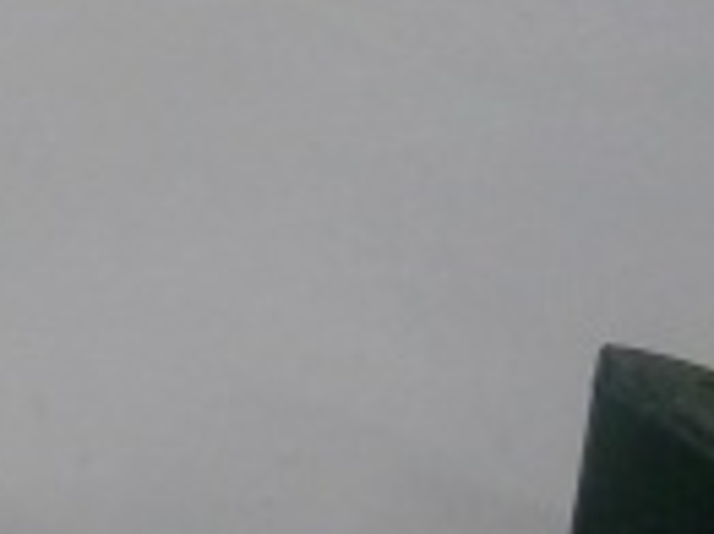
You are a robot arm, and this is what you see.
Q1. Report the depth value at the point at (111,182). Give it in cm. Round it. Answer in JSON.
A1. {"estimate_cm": 20}

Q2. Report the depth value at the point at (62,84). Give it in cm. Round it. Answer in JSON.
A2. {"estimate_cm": 23}

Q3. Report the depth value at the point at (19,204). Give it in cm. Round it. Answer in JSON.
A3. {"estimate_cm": 20}

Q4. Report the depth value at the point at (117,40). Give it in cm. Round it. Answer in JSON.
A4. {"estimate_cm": 24}

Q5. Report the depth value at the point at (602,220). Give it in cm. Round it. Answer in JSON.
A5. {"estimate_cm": 19}

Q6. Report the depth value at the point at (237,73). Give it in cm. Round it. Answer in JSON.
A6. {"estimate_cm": 23}

